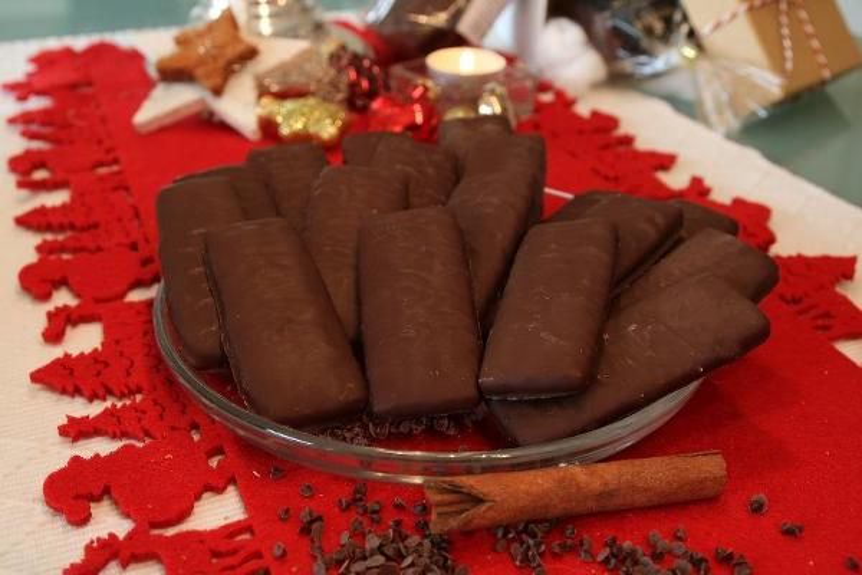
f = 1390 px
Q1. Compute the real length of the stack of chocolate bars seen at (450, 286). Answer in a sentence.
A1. The span of the stack of chocolate bars seen at (450, 286) along its longest direction is 20.0 centimetres.

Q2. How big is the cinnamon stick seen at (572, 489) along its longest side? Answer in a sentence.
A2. Along its longest axis, the cinnamon stick seen at (572, 489) measures 8.9 centimetres.

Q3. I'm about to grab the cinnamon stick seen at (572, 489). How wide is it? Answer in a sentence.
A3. The physical width of the cinnamon stick seen at (572, 489) comes out to 1.5 centimetres.

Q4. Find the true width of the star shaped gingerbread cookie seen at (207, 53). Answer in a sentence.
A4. The true width of the star shaped gingerbread cookie seen at (207, 53) is 4.4 centimetres.

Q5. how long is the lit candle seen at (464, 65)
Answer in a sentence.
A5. The object referred to as the lit candle seen at (464, 65) is roughly 3.8 centimetres long.

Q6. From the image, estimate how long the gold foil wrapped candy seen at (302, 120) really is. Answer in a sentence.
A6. In the real world, the longest dimension of the gold foil wrapped candy seen at (302, 120) is about 4.1 centimetres.

